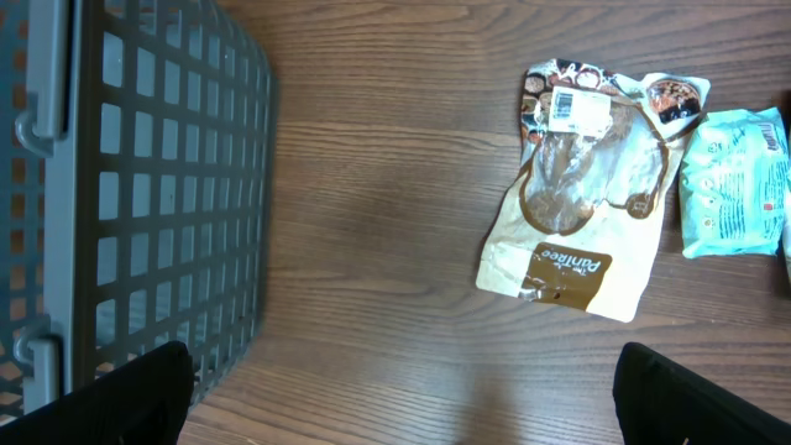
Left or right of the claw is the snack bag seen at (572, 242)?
right

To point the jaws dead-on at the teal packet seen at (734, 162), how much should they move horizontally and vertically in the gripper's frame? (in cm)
right 28.6 centimeters; down 2.9 centimeters

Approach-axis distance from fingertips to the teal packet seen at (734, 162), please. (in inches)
10.0 inches

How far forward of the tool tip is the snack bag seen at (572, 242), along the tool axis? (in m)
0.255 meters

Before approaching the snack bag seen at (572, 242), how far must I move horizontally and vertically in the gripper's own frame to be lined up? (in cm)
right 16.2 centimeters; down 10.6 centimeters

